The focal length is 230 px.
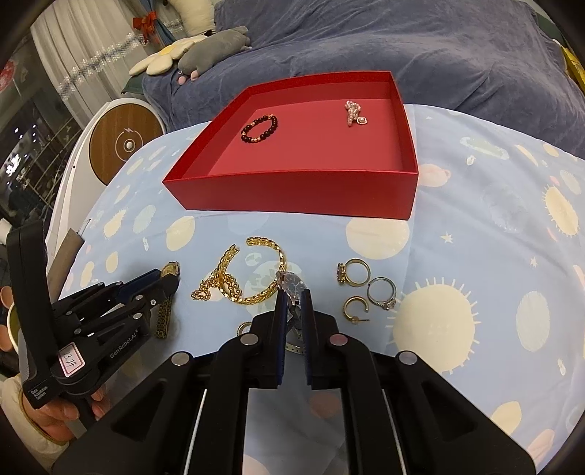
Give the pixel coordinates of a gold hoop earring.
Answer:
(355, 309)

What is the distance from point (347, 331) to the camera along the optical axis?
0.439 ft

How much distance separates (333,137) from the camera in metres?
0.249

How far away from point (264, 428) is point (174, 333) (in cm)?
10.9

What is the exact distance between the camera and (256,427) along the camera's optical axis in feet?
0.354

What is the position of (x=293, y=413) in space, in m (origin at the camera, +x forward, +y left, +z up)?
(0.110, 0.000, -0.111)

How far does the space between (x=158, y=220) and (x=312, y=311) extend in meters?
0.247

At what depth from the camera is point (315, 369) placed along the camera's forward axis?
6.6 cm

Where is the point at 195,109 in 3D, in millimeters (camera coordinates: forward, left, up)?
(874, 465, 611)

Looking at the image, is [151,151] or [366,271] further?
[151,151]

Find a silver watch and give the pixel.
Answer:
[293,283]

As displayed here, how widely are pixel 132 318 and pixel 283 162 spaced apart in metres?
0.214

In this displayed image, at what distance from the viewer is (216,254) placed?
19.7cm

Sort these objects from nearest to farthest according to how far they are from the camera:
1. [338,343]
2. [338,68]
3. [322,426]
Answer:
1. [338,343]
2. [322,426]
3. [338,68]

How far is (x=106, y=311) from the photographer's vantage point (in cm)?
14.5

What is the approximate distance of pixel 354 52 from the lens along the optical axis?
526 millimetres

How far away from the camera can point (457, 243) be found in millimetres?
139

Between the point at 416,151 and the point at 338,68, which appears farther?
the point at 338,68

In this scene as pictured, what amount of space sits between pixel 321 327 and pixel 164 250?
8.13 inches
